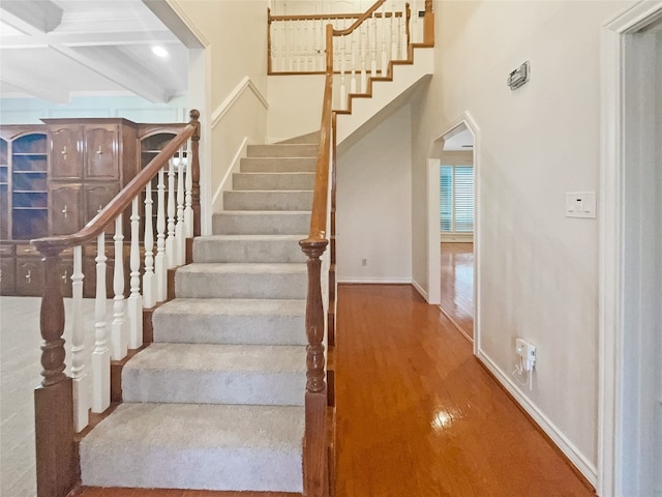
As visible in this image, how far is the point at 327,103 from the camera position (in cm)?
275

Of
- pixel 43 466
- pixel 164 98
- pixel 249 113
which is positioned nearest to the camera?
pixel 43 466

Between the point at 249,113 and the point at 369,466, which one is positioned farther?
the point at 249,113

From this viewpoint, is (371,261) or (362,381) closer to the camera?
(362,381)

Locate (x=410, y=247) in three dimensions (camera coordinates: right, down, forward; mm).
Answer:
(1293, -8, 5805)

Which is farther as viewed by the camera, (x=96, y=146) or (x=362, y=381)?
(x=96, y=146)

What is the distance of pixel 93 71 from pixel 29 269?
265 centimetres

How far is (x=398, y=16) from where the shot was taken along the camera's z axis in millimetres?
4414

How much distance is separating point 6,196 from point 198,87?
3833 mm

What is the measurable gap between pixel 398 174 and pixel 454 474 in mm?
4659

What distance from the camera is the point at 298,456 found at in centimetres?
148

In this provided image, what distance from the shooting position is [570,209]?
1712 mm

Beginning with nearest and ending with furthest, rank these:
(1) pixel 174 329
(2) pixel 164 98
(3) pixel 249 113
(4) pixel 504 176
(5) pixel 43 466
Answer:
(5) pixel 43 466 → (1) pixel 174 329 → (4) pixel 504 176 → (3) pixel 249 113 → (2) pixel 164 98

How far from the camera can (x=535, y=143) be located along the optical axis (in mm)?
2021

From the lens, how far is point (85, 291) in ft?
14.1

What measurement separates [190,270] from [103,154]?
2915 mm

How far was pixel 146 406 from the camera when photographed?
1.77 metres

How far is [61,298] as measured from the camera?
1.49m

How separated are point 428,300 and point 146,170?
3.66 m

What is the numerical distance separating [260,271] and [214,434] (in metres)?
1.01

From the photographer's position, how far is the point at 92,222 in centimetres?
168

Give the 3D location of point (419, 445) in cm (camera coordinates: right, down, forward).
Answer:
(46, 103, 186)

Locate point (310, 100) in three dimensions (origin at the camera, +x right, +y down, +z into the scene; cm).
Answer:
(-28, -207, 499)
